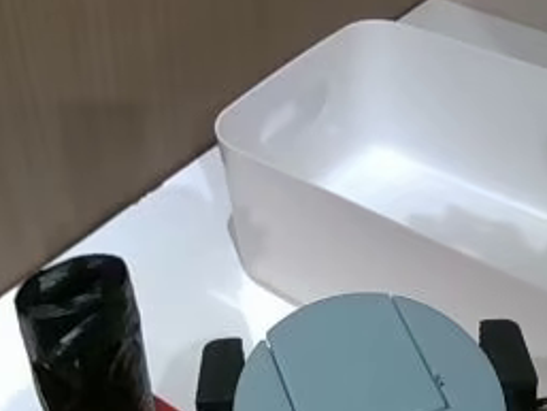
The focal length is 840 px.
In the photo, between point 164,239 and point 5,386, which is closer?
point 5,386

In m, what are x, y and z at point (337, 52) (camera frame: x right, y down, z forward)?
(0.048, -0.114, 0.614)

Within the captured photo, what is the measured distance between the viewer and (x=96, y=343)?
346mm

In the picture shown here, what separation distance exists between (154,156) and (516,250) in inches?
10.83

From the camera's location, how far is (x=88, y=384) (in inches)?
13.66

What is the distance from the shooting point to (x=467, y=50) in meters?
0.590

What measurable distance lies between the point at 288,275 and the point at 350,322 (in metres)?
0.376

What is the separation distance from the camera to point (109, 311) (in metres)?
0.350

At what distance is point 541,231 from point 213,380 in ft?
1.576

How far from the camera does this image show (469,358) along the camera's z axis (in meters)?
0.169

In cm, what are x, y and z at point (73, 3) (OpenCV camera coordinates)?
(-12.4, -12.5, 51.7)

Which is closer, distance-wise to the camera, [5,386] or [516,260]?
[5,386]

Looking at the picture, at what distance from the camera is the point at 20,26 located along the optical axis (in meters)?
0.494

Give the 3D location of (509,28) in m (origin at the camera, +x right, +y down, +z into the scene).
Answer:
(0.247, -0.183, 0.848)

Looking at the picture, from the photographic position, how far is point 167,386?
1.727 ft

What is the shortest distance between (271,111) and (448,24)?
36.0cm

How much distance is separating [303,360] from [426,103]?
491mm

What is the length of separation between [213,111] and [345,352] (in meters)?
0.517

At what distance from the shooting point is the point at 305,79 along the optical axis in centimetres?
59.5

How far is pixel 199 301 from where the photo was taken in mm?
576
